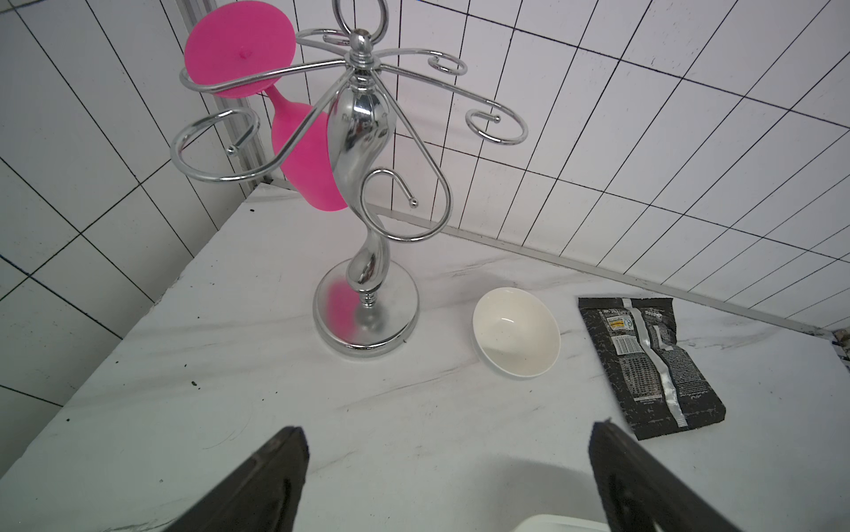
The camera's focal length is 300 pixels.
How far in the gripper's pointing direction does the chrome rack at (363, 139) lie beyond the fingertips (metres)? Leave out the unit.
0.181
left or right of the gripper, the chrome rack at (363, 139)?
left
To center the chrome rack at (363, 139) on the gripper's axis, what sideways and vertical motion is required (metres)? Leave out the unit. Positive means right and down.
[-0.058, -0.067]
